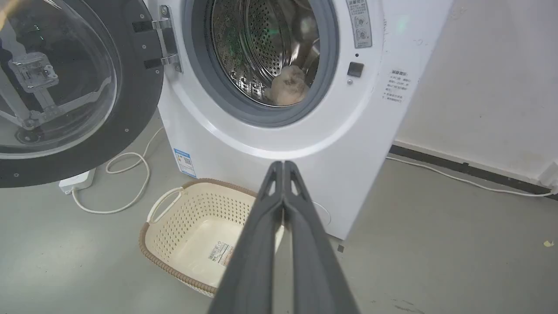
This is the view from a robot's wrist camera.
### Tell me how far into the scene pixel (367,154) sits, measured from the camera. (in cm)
41.3 centimetres.

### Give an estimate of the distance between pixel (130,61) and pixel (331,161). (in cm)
47.0 centimetres.

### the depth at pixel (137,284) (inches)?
20.4 inches.

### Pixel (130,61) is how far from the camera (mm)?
429 millimetres.

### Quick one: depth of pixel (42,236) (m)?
0.598 metres.

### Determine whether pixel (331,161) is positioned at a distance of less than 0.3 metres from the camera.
No.

